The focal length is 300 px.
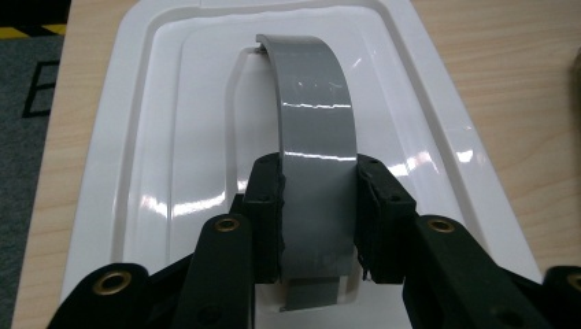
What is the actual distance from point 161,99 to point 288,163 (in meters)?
0.102

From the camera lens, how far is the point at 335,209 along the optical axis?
0.301ft

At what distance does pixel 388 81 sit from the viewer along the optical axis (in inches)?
6.72

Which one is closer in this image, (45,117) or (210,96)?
(210,96)

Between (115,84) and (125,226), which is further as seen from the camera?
(115,84)

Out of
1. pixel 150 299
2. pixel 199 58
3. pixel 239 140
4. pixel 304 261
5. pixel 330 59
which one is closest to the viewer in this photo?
pixel 150 299

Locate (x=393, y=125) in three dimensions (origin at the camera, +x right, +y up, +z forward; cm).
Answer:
(5.5, 2.1, 15.9)

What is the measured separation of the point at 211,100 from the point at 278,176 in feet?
0.289

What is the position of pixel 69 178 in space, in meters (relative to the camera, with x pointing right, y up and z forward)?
(-0.104, -0.007, 0.139)

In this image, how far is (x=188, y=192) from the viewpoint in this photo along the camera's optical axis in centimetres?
13.8

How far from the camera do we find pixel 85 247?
12.6 cm

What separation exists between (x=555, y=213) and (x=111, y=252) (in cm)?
20.6

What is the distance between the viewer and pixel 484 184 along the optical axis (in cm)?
14.6

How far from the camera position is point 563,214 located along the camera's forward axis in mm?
143

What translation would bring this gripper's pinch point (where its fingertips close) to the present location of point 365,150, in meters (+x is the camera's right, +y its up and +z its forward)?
(0.028, 0.015, 0.038)

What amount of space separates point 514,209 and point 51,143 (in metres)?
0.229

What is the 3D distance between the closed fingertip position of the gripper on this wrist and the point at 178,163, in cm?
7.1

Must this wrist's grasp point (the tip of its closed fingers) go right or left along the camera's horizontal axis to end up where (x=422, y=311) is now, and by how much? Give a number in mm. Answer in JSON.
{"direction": "right", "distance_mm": 21}

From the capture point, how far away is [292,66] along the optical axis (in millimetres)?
108

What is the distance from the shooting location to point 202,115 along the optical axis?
155mm

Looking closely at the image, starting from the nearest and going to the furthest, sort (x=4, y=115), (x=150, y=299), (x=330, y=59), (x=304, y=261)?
(x=150, y=299)
(x=304, y=261)
(x=330, y=59)
(x=4, y=115)

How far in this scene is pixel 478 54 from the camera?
0.183 m

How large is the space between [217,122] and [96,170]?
6.0 centimetres

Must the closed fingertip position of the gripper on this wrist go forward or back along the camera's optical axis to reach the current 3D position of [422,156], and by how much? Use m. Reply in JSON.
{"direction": "forward", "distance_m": 0.038}

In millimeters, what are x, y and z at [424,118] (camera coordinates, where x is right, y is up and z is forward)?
(73, 25, 162)

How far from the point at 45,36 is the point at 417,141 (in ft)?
4.195
